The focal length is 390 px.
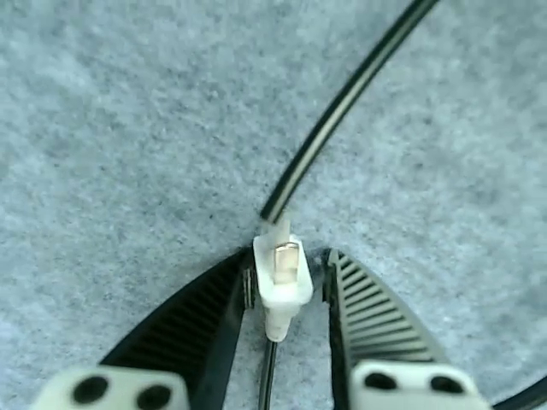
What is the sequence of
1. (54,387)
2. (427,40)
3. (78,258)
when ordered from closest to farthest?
(54,387), (427,40), (78,258)

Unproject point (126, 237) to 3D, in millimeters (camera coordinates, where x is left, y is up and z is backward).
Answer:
(51, -10, -135)

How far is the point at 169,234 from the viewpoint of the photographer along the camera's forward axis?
133 millimetres

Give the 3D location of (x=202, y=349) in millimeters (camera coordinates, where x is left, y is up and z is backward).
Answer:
(16, -33, -89)

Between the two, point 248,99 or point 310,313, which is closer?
point 248,99

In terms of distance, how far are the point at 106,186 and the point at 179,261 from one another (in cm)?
3.6

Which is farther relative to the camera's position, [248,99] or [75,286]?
[75,286]

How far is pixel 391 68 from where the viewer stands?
0.105m

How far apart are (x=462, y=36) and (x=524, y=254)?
3.05 inches

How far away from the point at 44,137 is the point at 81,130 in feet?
0.041

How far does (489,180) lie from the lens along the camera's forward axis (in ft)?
0.392

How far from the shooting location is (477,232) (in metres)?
0.128

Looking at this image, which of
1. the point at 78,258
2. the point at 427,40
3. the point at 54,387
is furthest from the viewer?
the point at 78,258

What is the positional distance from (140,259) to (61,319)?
0.158 feet

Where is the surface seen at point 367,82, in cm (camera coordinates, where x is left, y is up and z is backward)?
(-2.6, 3.4, -10.6)

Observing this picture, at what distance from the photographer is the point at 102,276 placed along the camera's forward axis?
14.4 cm

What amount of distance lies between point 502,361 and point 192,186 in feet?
0.459

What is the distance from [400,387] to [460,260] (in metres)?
0.074

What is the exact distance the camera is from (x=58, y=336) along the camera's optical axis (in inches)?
6.26

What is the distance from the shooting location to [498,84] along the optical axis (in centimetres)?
10.6

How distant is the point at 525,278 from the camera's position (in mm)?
137

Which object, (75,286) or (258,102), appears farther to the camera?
(75,286)

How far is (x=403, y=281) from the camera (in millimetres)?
139
